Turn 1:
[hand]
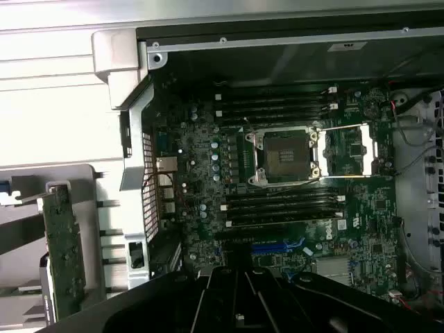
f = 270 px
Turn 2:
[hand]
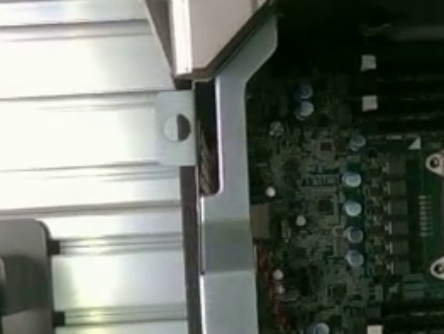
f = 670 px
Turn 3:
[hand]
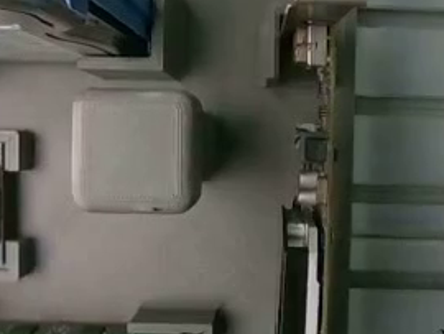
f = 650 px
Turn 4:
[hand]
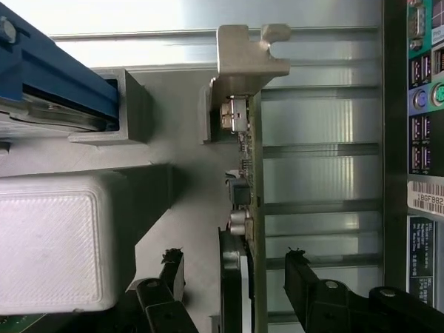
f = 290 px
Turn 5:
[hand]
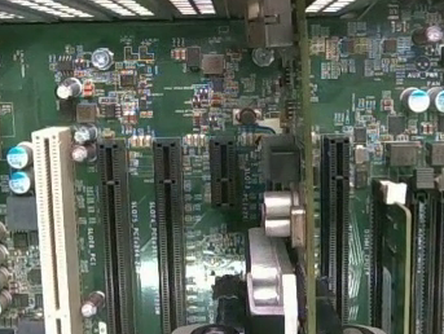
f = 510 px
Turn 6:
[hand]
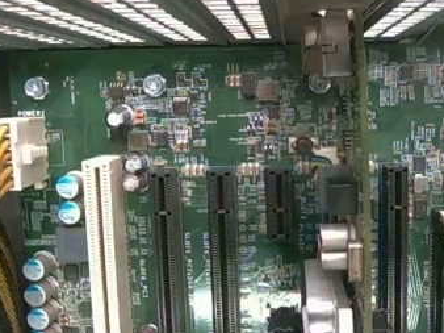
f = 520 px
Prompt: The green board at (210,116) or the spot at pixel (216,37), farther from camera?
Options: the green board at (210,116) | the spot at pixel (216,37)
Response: the green board at (210,116)

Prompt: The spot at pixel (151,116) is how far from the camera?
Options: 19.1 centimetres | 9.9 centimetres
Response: 19.1 centimetres

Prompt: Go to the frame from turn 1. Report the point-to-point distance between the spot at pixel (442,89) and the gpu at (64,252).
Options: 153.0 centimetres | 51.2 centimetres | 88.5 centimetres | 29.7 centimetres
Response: 51.2 centimetres

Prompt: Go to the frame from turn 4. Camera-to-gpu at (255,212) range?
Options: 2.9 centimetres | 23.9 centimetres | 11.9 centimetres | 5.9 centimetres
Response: 11.9 centimetres

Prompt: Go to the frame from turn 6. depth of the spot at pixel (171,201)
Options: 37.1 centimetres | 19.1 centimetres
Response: 19.1 centimetres

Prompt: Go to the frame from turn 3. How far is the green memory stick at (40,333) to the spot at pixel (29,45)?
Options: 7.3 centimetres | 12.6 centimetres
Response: 12.6 centimetres

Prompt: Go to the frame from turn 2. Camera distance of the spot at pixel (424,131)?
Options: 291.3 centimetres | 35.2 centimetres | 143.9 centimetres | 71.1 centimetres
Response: 35.2 centimetres

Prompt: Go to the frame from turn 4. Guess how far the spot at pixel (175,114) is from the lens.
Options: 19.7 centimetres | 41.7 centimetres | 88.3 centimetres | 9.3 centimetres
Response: 19.7 centimetres

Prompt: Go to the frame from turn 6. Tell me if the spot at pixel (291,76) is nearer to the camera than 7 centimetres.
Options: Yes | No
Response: No

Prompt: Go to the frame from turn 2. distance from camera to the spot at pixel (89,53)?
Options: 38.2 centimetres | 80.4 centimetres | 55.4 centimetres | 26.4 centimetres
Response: 38.2 centimetres

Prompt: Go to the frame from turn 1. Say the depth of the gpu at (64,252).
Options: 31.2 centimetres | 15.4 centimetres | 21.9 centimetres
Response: 31.2 centimetres

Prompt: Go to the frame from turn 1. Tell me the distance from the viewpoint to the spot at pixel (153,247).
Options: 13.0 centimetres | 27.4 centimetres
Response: 27.4 centimetres

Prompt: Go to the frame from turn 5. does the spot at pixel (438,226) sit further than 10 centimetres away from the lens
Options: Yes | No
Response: Yes

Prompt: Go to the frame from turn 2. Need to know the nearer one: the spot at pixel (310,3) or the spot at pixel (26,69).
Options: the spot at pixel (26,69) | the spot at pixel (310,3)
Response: the spot at pixel (310,3)

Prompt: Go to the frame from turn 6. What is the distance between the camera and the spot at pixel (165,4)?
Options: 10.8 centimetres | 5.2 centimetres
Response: 10.8 centimetres

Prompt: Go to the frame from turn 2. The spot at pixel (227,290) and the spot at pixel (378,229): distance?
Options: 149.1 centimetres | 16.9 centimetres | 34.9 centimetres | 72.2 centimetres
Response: 16.9 centimetres

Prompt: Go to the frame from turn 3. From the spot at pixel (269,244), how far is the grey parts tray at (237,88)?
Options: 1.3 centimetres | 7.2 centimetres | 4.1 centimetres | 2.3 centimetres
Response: 7.2 centimetres

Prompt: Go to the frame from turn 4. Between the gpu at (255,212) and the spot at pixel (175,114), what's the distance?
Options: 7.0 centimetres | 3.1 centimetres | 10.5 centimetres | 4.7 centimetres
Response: 10.5 centimetres

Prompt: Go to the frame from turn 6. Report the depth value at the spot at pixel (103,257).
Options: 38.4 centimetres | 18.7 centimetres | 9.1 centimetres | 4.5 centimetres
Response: 18.7 centimetres

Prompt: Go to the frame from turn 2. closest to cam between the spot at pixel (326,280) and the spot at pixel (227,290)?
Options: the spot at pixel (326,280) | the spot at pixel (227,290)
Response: the spot at pixel (227,290)

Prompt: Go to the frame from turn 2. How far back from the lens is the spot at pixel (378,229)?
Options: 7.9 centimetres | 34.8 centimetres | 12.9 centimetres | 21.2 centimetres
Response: 34.8 centimetres

